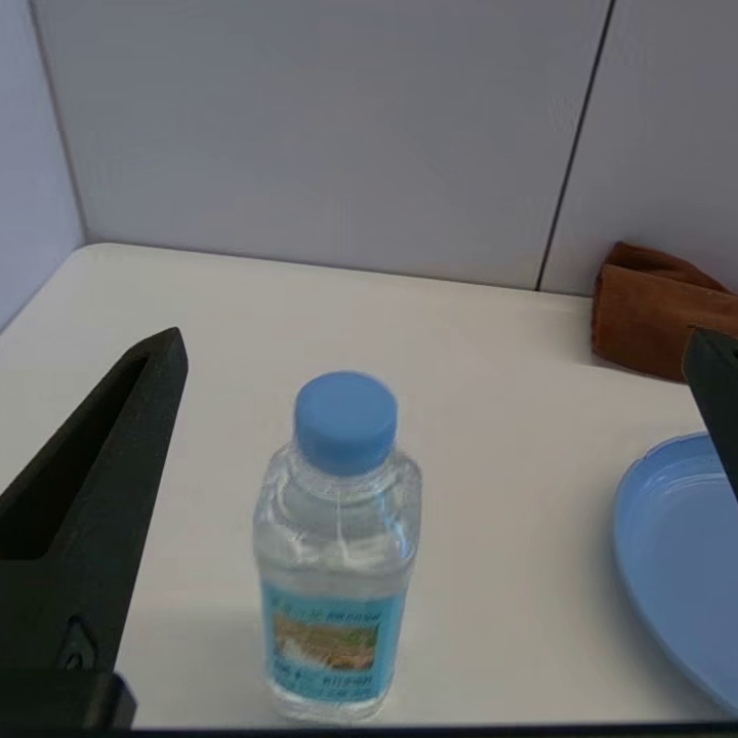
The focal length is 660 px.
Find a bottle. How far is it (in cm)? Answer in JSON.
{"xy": [336, 519], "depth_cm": 20.9}
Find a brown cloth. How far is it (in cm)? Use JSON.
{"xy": [659, 300], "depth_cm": 50.8}
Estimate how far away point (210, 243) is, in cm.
58.5
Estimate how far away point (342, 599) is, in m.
0.23
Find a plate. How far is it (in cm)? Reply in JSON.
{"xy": [692, 567], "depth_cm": 37.7}
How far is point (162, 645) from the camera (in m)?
0.32
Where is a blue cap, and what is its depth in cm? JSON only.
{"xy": [345, 408], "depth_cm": 20.2}
